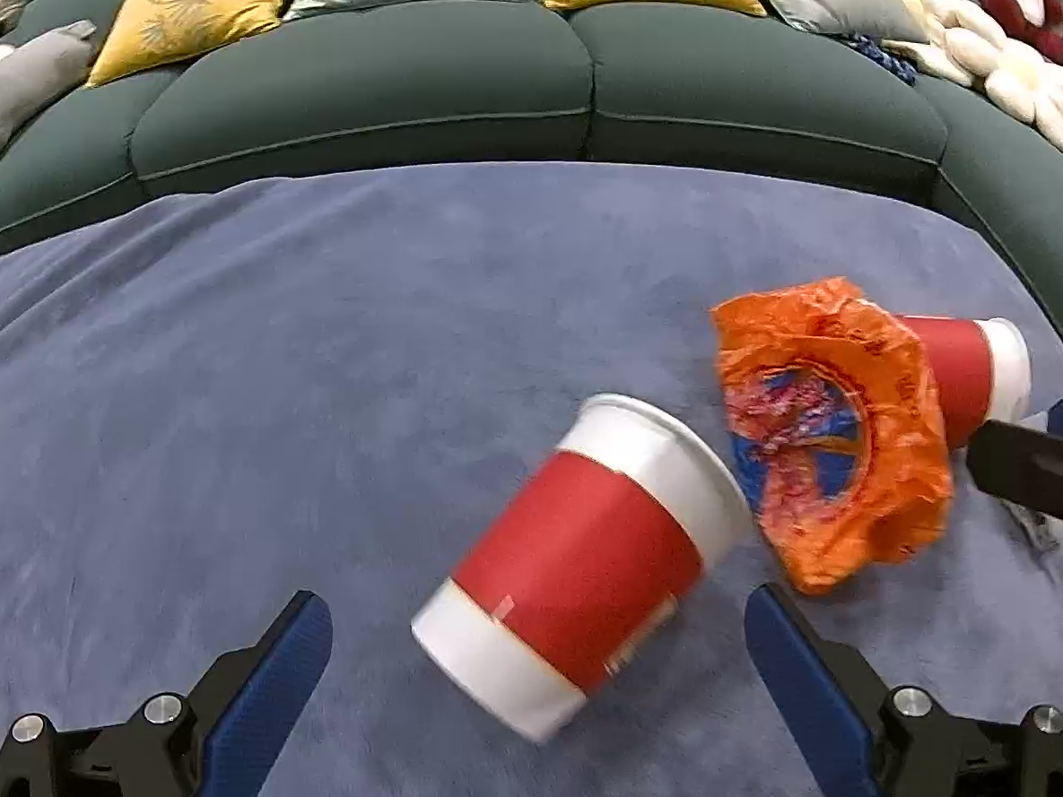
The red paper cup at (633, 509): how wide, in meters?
~0.052 meters

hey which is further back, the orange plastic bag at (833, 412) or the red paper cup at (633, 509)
the orange plastic bag

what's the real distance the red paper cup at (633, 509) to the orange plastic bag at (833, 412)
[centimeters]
~11.1 centimeters

